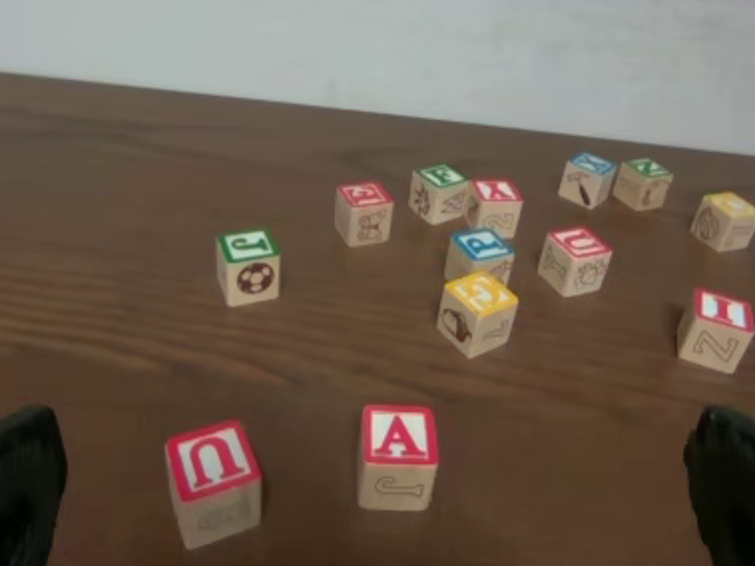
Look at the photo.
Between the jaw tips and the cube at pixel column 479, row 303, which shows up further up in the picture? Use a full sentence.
The cube at pixel column 479, row 303 is further up in the picture.
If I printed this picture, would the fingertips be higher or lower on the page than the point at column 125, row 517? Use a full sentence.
The fingertips are higher in the picture.
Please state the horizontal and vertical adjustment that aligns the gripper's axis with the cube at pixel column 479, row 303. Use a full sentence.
The sideways and vertical offset from the gripper's axis to the cube at pixel column 479, row 303 is 0.057 meters to the right and 0.121 meters down.
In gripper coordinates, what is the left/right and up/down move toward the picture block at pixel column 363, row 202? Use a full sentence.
The sideways and vertical offset from the gripper's axis to the picture block at pixel column 363, row 202 is 0.005 meters to the left and 0.105 meters down.
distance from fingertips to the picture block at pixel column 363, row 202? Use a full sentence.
The separation between the fingertips and the picture block at pixel column 363, row 202 measures 0.326 meters.
